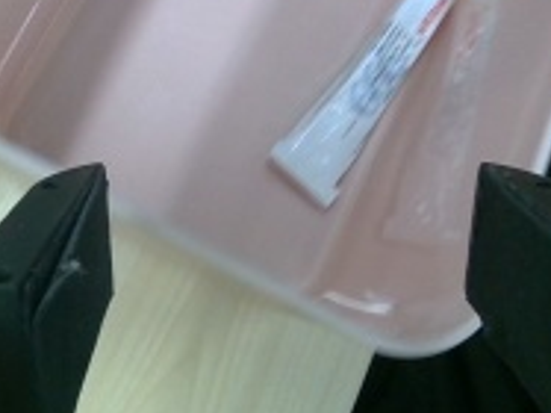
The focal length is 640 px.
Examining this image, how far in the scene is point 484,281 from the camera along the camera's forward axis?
10.1 centimetres

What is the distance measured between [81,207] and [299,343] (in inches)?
7.72

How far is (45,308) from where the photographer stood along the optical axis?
0.072 metres

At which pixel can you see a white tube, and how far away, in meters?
[372, 81], 0.277 meters

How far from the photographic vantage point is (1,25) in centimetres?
22.7

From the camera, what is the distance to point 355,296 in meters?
0.272

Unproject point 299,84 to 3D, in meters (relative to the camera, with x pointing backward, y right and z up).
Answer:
(-0.284, 0.010, 0.055)

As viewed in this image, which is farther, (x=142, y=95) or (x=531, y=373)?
(x=142, y=95)

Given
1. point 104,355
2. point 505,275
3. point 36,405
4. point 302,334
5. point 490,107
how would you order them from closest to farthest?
point 36,405 < point 505,275 < point 490,107 < point 104,355 < point 302,334

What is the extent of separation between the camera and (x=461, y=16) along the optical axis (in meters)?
0.291

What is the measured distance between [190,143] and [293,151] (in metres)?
0.044

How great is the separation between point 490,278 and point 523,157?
0.281ft

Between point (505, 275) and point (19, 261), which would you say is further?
point (505, 275)

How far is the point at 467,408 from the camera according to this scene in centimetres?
37.8

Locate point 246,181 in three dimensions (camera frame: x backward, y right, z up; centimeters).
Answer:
(-27.3, -1.3, 1.1)

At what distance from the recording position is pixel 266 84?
0.281 metres

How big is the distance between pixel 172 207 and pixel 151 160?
2.2 centimetres

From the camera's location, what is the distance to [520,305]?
0.299 feet
